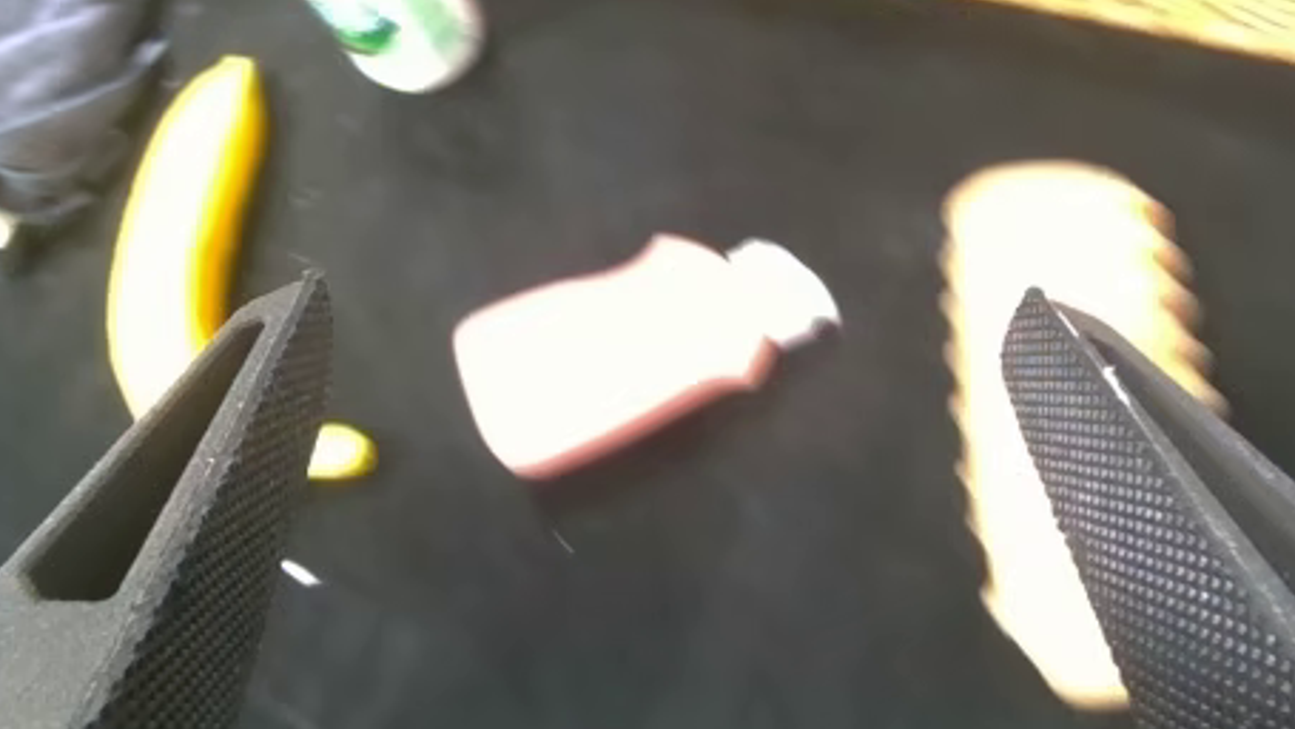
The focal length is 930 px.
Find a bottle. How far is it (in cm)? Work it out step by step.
Position in the image: (596, 354)
Opposite edges: (473, 409), (808, 273)
Apparent span = sqrt((808 - 473)^2 + (409 - 273)^2) = 362 px
Physical span: about 11.3 cm
Distance = focal length * physical span / apparent span = 930 * 11.3 / 362 = 29.0 cm
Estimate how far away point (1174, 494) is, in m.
0.088
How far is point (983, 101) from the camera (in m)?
0.311
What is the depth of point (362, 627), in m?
0.312
